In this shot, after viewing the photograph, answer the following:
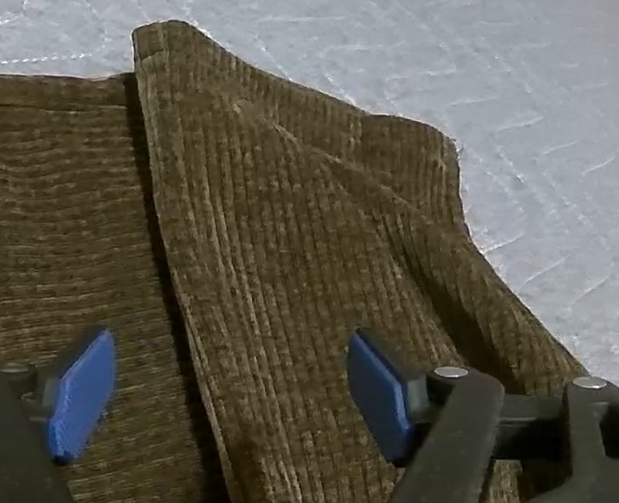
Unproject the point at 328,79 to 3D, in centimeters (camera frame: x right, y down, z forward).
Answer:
(1.4, -11.4, 41.9)

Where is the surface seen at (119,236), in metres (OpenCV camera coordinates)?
(-0.083, -0.006, 0.272)

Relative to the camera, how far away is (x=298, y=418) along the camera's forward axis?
24.2cm

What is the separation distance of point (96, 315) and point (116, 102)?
0.383ft

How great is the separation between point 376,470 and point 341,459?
1.7cm

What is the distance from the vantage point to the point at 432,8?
0.551 meters

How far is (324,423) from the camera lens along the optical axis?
0.246 meters

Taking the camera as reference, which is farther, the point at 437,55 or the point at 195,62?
the point at 437,55

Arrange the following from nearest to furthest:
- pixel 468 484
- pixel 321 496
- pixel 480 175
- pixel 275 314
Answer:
pixel 468 484, pixel 321 496, pixel 275 314, pixel 480 175

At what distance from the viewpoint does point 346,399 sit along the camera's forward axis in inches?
10.07

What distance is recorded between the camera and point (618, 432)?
0.090 meters

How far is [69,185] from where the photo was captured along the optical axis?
27.1 cm

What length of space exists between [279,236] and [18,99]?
138 millimetres

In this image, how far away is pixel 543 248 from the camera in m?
0.445

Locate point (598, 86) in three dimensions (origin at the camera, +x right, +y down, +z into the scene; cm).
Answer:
(33.7, -17.8, 66.4)

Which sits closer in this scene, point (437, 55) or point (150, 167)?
point (150, 167)

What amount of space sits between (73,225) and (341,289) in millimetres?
120

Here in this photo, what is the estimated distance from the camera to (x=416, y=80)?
471 mm

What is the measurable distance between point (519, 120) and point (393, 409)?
0.459 meters

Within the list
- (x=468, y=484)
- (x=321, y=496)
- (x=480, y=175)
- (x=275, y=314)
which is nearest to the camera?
(x=468, y=484)

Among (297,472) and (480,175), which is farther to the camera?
(480,175)

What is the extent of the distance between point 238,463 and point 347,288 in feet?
0.313

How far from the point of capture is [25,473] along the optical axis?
7.0 centimetres
